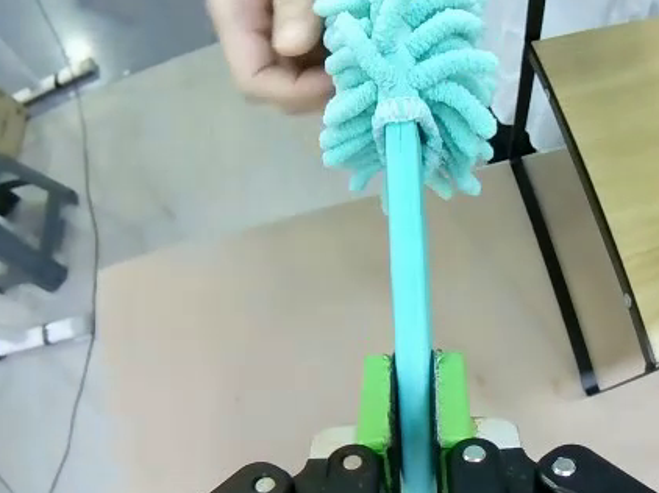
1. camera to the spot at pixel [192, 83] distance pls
5.9 ft
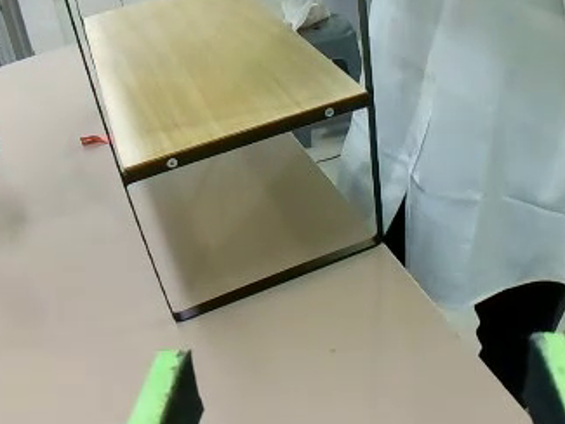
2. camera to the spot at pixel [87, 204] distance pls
2.3 ft
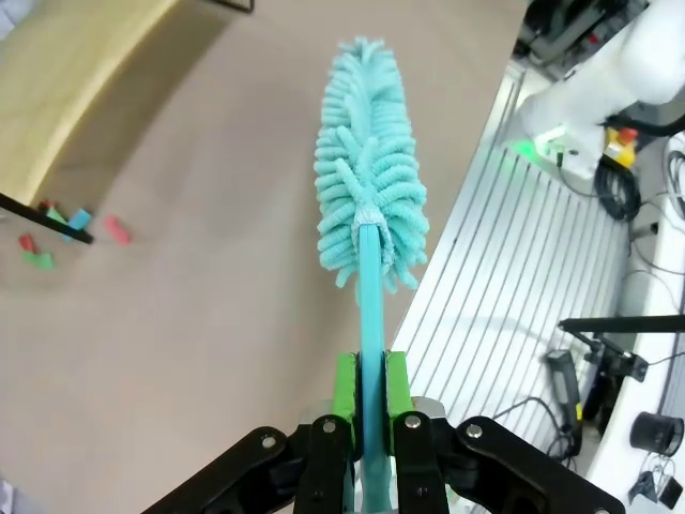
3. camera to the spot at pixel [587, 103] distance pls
1.8 ft
